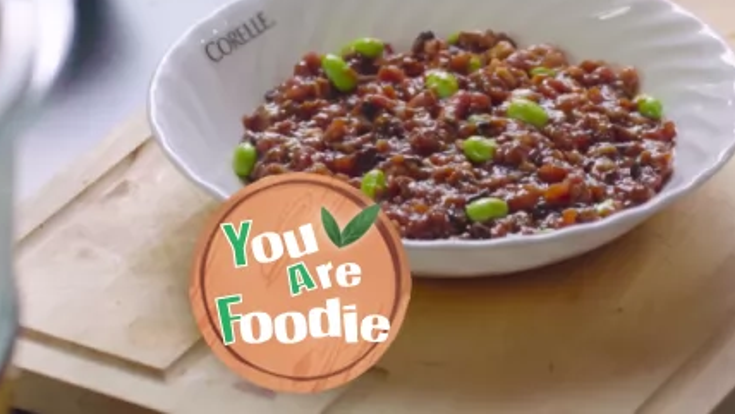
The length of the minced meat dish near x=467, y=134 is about 15.3 centimetres.
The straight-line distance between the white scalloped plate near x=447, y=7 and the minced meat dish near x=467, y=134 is 9.2 centimetres.
